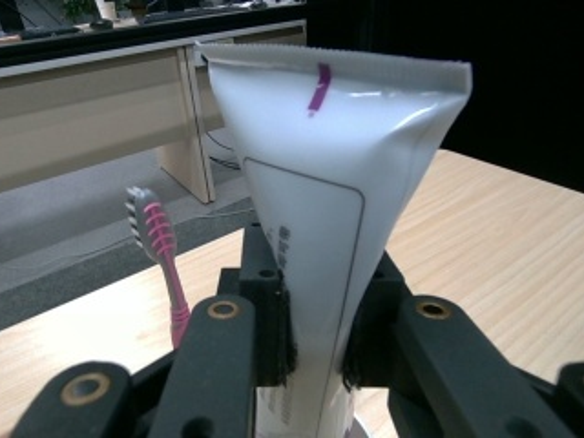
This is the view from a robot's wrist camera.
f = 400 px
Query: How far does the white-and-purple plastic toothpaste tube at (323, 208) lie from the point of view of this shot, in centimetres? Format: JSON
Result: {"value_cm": 7.0}
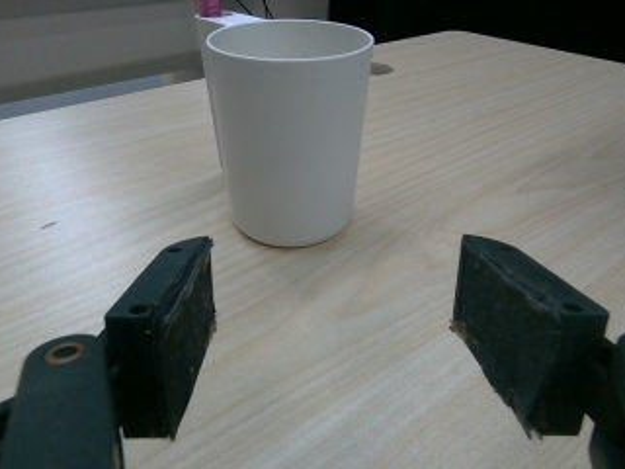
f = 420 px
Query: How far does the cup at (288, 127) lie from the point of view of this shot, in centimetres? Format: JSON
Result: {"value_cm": 18.0}
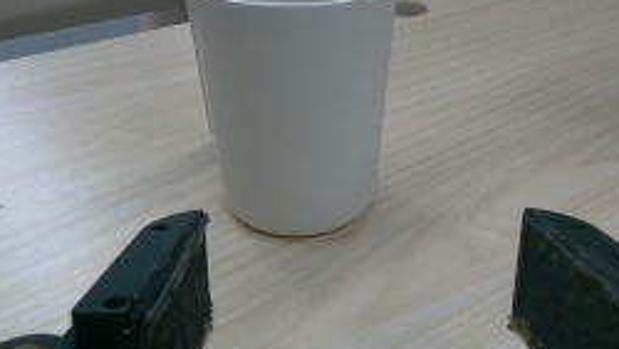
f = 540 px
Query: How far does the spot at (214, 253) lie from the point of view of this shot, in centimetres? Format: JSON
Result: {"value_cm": 21.7}
